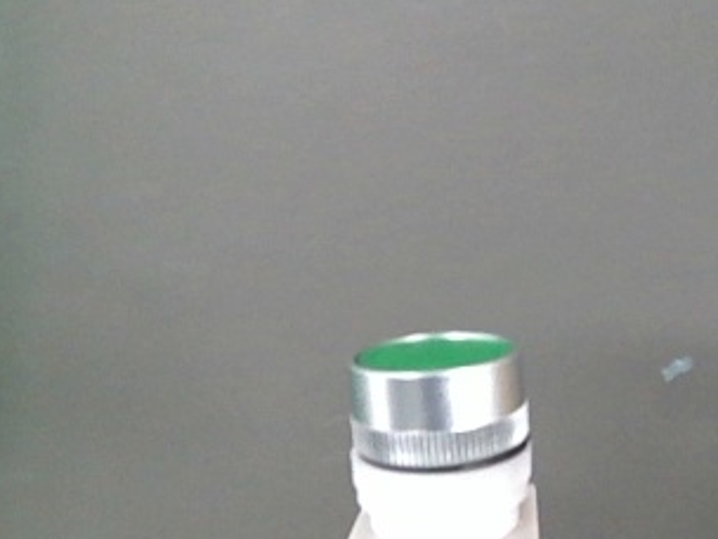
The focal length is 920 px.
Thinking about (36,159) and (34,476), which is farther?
(34,476)

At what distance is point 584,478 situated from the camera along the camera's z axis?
16.04 inches

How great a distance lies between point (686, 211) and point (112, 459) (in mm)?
291

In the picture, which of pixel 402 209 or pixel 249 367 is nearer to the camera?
pixel 402 209

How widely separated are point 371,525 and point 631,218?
26.9 cm

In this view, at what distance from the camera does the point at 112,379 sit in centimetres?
44.7

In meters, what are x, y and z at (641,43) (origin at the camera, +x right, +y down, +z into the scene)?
(0.116, -0.093, 0.369)

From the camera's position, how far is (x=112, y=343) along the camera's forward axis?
444 mm

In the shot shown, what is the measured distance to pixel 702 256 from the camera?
37.9 centimetres

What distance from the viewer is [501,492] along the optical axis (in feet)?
0.45

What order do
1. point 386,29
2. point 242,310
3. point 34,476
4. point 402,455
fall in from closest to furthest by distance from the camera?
point 402,455 → point 386,29 → point 242,310 → point 34,476

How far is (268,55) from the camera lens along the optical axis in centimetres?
40.4

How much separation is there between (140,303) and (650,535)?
258mm

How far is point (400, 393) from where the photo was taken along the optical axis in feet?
0.44

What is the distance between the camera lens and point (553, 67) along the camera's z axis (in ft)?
1.24

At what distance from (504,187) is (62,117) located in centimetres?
19.4

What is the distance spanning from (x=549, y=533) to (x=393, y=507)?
0.30 metres

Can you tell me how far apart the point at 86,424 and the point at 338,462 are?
12.2cm

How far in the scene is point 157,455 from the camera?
45.0 centimetres

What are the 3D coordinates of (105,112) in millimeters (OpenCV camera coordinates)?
(-107, -67, 423)

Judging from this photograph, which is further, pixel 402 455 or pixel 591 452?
pixel 591 452

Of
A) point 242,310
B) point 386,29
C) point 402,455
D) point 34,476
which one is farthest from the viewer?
point 34,476

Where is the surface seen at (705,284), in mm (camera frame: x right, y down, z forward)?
(150, 6, 380)
